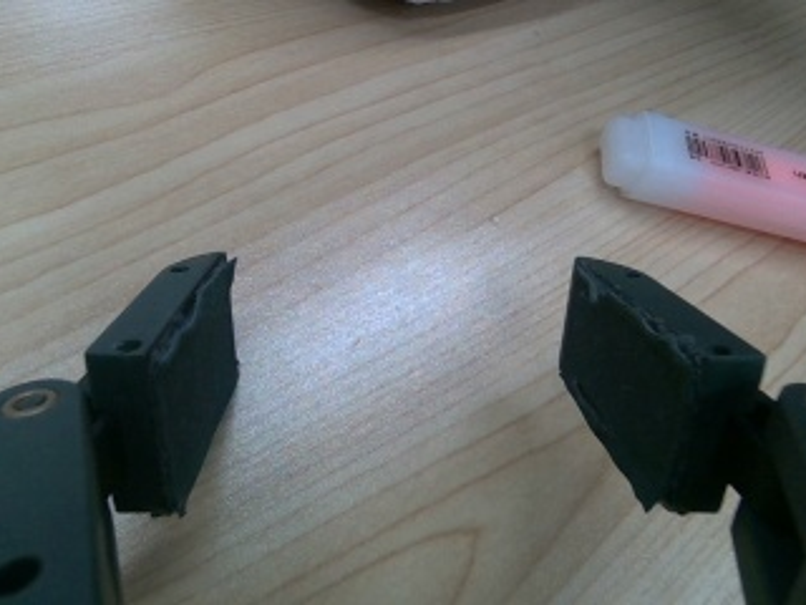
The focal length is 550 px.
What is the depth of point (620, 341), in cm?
8.0
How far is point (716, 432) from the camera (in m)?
0.068
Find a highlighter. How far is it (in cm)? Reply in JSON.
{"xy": [754, 190], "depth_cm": 14.0}
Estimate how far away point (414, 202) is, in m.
0.135
